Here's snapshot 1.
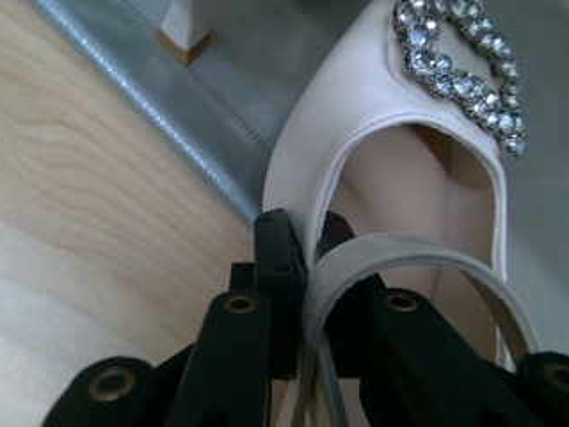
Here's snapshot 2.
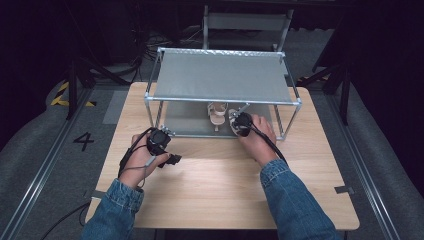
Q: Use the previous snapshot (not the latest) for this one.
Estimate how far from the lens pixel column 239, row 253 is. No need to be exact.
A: approx. 6 in
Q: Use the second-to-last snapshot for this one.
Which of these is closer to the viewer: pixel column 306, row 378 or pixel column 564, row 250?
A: pixel column 306, row 378
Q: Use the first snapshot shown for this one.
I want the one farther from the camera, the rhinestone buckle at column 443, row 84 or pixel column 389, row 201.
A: pixel column 389, row 201
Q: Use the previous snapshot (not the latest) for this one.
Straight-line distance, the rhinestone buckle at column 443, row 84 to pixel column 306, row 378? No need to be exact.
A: approx. 3 in
